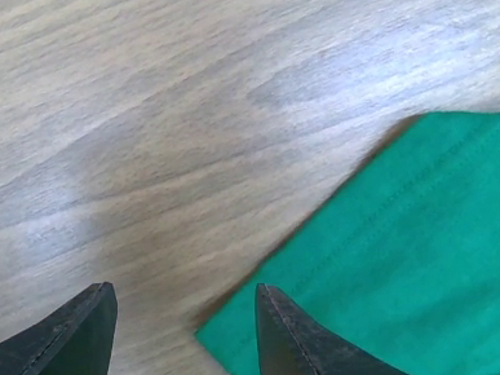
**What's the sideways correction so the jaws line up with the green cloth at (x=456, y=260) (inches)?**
right: 3.9 in

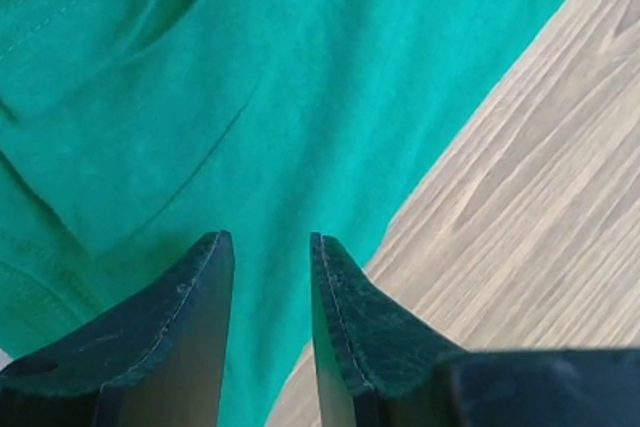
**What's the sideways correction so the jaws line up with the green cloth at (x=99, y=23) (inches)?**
left: 1.4 in

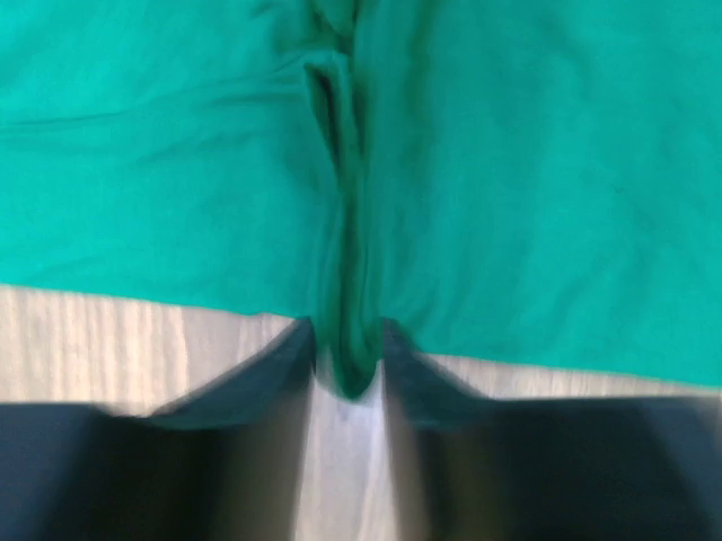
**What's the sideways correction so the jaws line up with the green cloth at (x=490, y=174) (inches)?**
right: 2.2 in

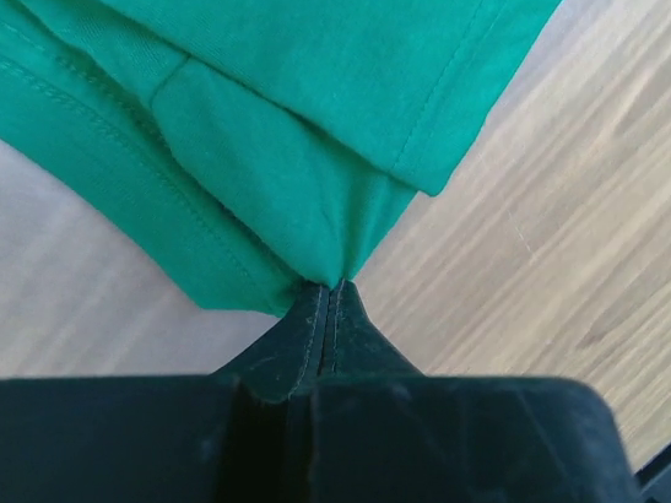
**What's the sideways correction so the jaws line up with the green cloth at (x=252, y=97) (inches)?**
left: 0.8 in

